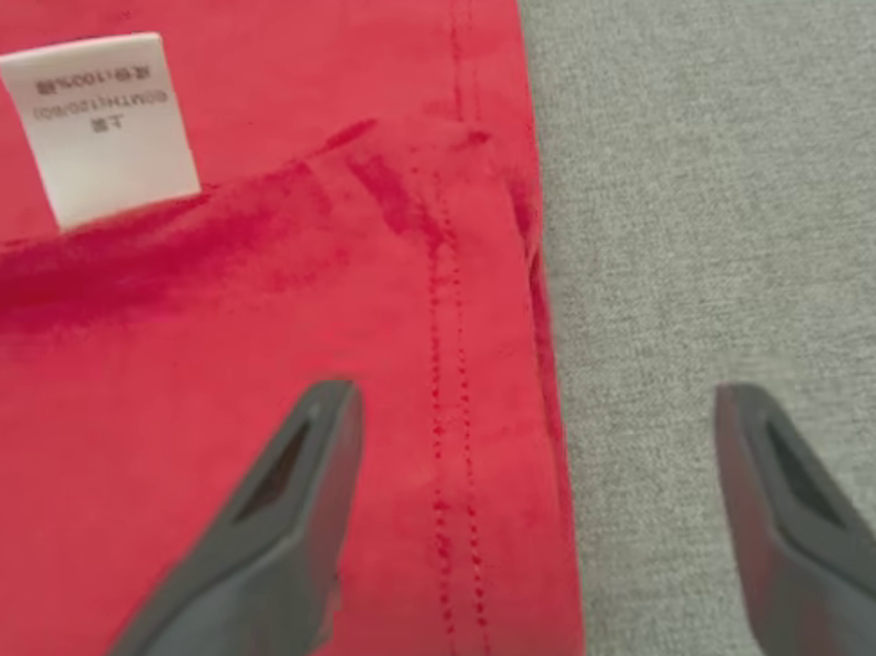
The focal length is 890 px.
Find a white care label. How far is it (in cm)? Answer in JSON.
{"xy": [94, 96], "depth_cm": 15.3}
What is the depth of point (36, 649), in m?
0.14
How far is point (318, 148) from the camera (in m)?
0.20
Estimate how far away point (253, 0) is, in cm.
25.1
